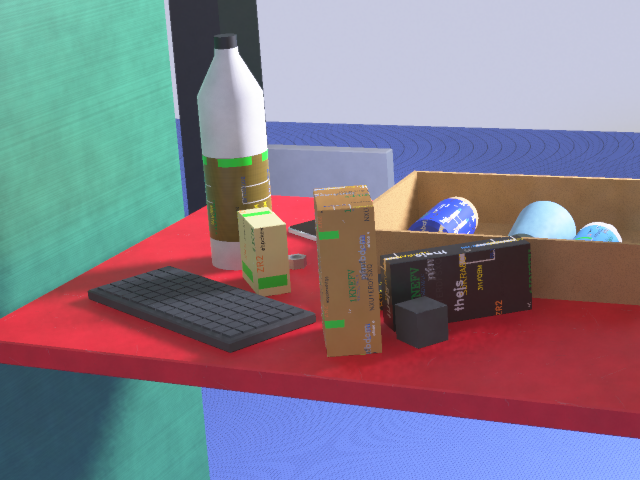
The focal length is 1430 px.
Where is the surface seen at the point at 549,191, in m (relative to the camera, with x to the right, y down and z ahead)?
(0.322, -0.068, 2.012)

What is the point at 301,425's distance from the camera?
3.494m

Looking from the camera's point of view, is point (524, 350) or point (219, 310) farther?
point (219, 310)

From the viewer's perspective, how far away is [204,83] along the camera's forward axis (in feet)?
6.209

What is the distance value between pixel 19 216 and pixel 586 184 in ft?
2.583

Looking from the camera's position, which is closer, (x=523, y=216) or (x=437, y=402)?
(x=437, y=402)

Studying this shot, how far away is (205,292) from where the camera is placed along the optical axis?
70.87 inches

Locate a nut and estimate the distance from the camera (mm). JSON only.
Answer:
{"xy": [297, 261], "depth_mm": 1918}

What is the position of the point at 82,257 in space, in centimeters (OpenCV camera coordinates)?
(-35.4, 2.6, 213.4)

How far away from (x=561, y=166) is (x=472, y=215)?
12.853 feet

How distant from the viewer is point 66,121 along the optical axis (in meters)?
2.075

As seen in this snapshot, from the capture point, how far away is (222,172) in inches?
74.72

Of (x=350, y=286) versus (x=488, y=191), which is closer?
(x=350, y=286)

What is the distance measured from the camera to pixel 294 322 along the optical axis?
5.542ft

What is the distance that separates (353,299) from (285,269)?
0.248 m

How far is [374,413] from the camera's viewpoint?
3.534 metres

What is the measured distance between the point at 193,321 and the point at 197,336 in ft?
0.094

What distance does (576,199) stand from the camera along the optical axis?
2.000 m

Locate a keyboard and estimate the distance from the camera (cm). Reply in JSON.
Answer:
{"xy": [202, 308], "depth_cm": 174.2}
